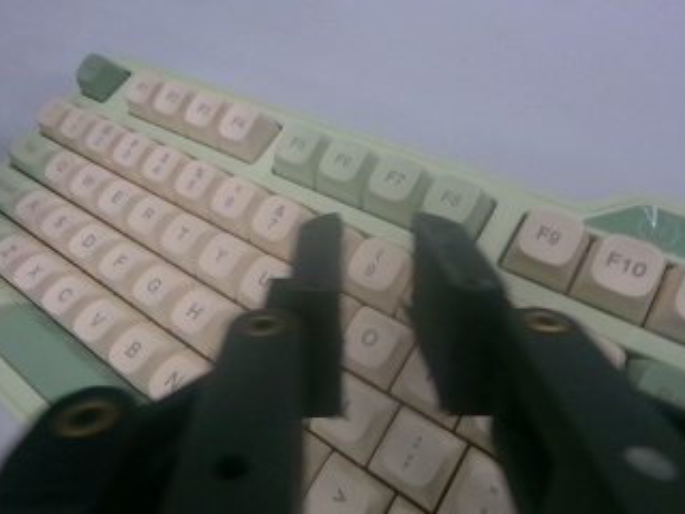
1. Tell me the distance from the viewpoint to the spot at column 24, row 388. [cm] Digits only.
14.8
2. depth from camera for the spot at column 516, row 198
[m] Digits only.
0.139
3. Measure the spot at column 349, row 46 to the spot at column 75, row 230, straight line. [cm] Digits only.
16.1
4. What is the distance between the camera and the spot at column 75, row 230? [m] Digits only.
0.170
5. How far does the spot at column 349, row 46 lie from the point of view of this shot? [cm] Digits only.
24.4
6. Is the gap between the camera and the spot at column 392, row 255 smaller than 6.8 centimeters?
No
